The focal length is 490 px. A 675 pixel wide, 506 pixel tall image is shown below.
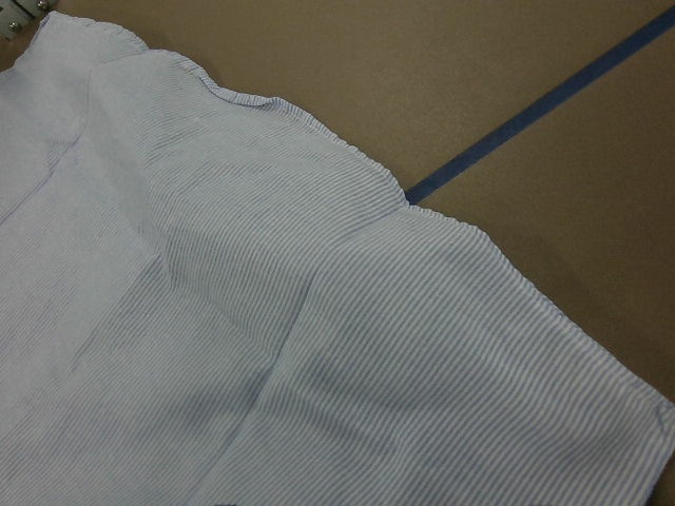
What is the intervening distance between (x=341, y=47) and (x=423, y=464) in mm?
256

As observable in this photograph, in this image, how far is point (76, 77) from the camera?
39.9cm

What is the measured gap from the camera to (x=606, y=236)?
0.231 metres

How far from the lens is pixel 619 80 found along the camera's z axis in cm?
25.5

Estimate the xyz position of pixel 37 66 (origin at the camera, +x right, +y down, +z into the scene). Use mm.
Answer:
(-265, -162, 427)

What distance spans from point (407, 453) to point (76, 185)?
302 mm

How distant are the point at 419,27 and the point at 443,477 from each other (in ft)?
0.847

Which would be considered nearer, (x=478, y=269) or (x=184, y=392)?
(x=478, y=269)

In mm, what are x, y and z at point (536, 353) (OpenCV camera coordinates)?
(90, 47, 222)

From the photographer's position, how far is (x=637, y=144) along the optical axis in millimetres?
241

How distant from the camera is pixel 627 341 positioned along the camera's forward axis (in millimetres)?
214

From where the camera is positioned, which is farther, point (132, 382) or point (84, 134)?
point (84, 134)

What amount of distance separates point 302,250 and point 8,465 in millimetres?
222

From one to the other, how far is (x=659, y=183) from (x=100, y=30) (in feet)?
1.359

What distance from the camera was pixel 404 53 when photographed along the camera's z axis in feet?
0.999

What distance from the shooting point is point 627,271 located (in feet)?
0.732

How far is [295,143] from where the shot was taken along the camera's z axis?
0.304 m

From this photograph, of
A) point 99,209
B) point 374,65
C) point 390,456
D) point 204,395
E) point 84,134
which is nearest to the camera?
point 390,456

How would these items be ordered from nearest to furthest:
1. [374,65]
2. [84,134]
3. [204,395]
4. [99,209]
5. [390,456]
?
[390,456]
[204,395]
[374,65]
[99,209]
[84,134]

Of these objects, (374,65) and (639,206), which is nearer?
(639,206)

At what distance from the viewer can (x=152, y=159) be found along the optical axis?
313mm

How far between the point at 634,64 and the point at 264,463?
10.95 inches

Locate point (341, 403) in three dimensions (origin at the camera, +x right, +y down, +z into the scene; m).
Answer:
(0.001, 0.073, 0.235)
